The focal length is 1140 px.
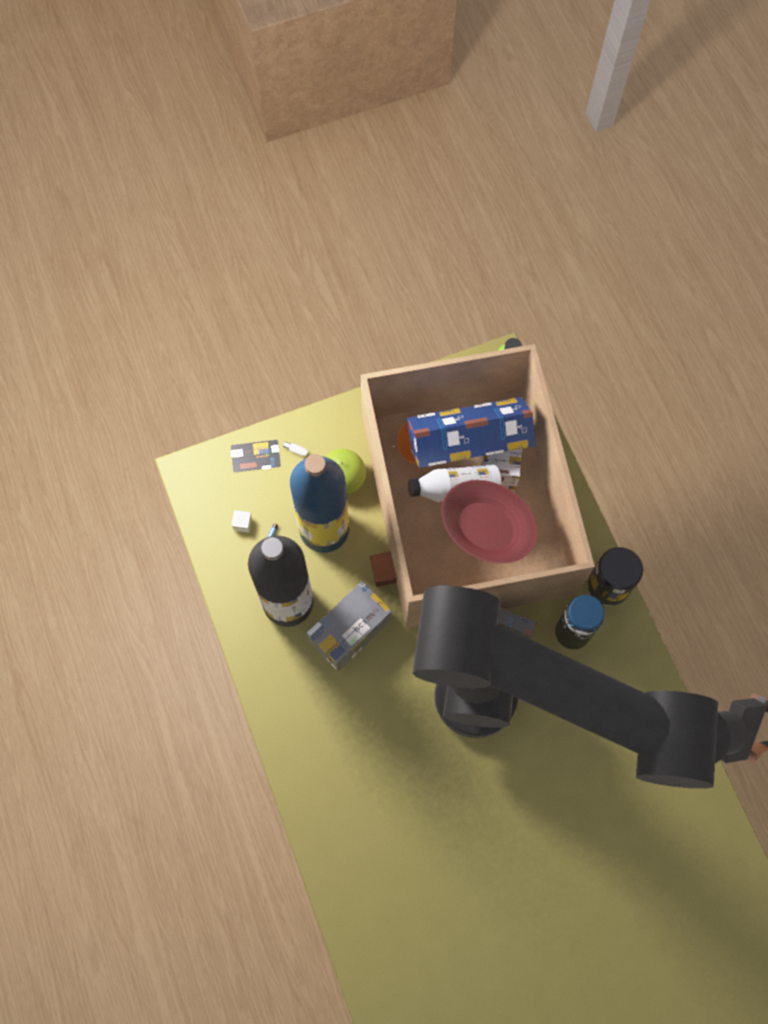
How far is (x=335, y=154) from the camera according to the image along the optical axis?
325.6 centimetres

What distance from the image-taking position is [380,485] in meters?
1.934

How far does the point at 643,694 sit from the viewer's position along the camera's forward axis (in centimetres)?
154.8

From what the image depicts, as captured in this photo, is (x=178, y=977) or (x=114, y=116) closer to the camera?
(x=178, y=977)

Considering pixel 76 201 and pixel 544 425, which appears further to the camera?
pixel 76 201

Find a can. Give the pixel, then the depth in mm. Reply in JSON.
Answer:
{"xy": [615, 576], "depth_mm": 1866}

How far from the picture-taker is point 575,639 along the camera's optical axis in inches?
73.42

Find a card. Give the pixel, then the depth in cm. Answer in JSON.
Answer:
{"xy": [255, 456], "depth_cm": 205.0}

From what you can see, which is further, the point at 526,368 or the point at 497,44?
the point at 497,44

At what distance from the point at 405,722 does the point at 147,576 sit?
1149mm

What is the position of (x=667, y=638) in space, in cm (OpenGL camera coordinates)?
(69.2, -30.9, -279.6)

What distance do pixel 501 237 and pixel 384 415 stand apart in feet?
4.209

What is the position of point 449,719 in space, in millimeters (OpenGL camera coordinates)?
(104, -329, -1816)

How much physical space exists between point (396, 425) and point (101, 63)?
193.1 centimetres

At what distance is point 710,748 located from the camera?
152.8 centimetres

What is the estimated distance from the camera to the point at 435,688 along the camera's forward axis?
188.3 centimetres

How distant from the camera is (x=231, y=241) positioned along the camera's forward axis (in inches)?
124.41

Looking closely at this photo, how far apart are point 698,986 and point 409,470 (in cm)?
95.8

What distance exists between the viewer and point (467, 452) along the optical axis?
75.43 inches
